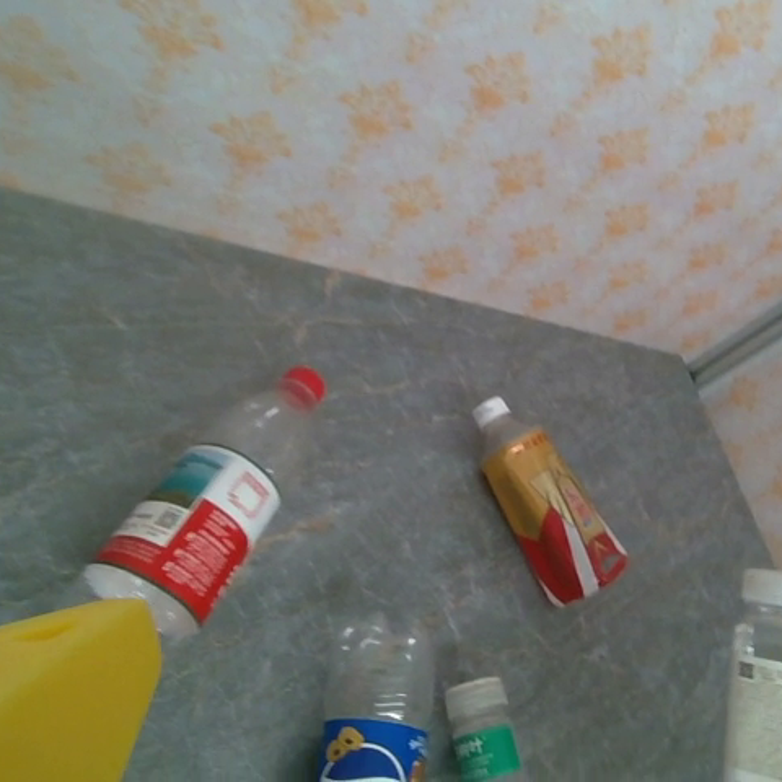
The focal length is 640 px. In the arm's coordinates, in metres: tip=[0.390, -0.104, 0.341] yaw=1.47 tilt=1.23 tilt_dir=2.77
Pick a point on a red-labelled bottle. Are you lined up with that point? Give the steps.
Red-labelled bottle: pixel (197, 530)
Spot straight below the gripper: below the picture
Error right in the picture ≈ 0.007 m
Error up in the picture ≈ 0.127 m
Picture right, in the arm's axes = (cos(yaw), sin(yaw)) = (cos(1.47), sin(1.47)) = (0.101, 0.995)
Picture up, in the arm's axes = (-sin(yaw), cos(yaw)) = (-0.995, 0.101)
Move = error right × picture right + error up × picture up = 0.007 × (0.101, 0.995) + 0.127 × (-0.995, 0.101) = (-0.126, 0.020) m
Goal = tip + move = (0.390, -0.104) + (-0.126, 0.020) = (0.264, -0.084) m
Length of the move = √((-0.126)² + 0.020²) = 0.128 m
Lined up (within 0.02 m)? 0.128 ≥ 0.02, so no
